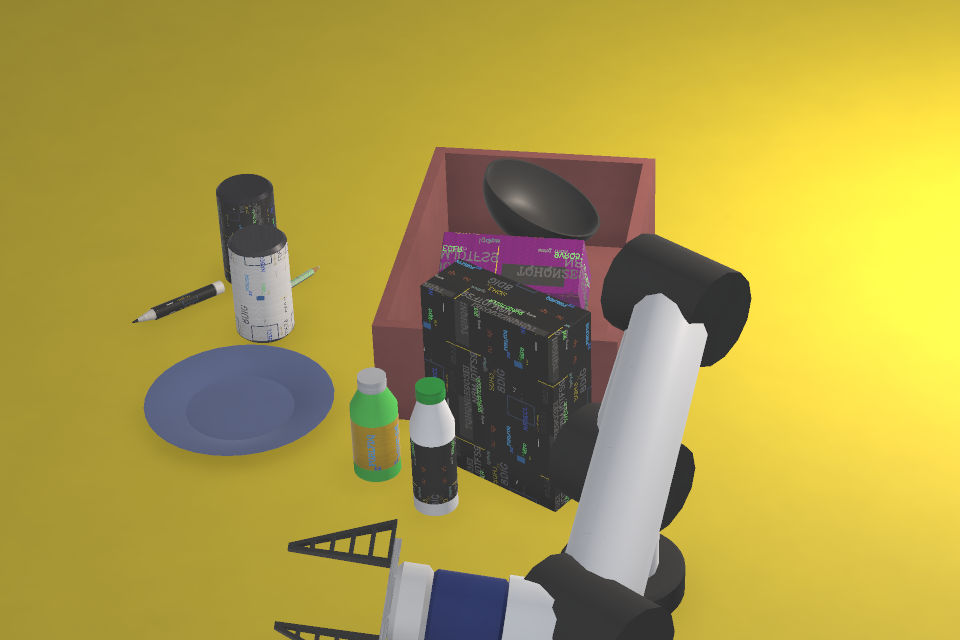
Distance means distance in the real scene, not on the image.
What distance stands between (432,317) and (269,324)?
0.33 m

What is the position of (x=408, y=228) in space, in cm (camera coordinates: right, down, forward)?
(-8.0, -10.2, 271.4)

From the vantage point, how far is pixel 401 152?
10.159ft

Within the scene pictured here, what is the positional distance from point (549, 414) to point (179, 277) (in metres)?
0.64

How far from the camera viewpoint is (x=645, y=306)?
2202mm

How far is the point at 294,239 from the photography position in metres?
2.93

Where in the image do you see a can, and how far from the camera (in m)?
(261, 283), 2.698 m

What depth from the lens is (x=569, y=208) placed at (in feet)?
9.18

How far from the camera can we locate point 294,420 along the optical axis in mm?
2608

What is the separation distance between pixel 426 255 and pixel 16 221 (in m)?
0.55

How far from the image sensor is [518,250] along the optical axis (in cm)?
268.2

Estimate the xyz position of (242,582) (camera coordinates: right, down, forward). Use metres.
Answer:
(-0.235, 0.259, 2.399)

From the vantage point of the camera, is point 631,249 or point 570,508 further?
point 570,508

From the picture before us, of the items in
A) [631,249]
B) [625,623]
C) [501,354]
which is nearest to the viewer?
[625,623]

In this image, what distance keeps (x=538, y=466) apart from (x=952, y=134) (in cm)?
91.7

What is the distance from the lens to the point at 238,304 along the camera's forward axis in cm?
272.7

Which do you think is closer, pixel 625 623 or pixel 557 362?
pixel 625 623

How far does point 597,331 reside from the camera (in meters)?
2.74

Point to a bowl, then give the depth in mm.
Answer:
(537, 202), 2804 mm
